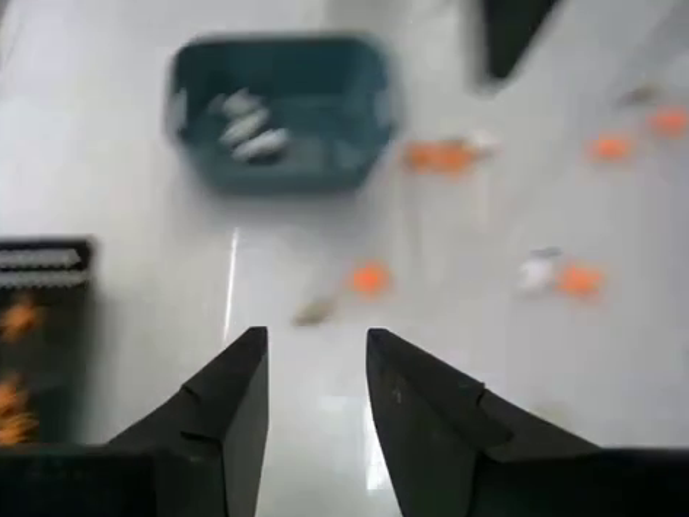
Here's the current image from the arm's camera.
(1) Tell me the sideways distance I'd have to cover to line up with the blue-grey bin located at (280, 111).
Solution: 0.8 centimetres left
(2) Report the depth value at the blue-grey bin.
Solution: 37.7 centimetres
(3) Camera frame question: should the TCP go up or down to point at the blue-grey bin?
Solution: Up
